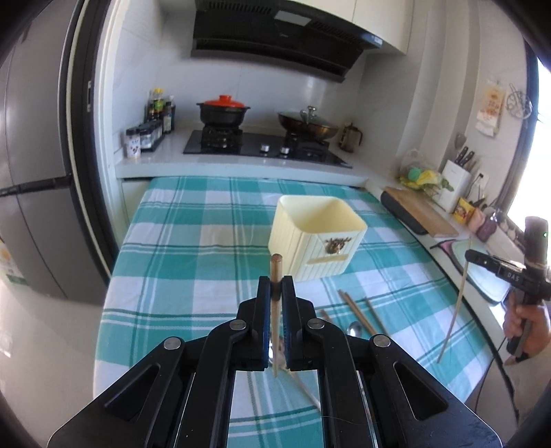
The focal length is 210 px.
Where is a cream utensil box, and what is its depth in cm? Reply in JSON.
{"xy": [312, 252], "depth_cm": 36.7}
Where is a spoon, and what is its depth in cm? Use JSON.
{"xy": [354, 328], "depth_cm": 31.9}
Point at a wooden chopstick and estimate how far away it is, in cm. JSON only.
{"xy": [343, 294], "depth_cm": 40.2}
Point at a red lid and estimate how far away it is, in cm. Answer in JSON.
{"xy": [224, 100], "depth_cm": 79.4}
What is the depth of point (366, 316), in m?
0.37
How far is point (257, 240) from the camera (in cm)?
49.5
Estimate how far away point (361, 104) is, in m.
1.14
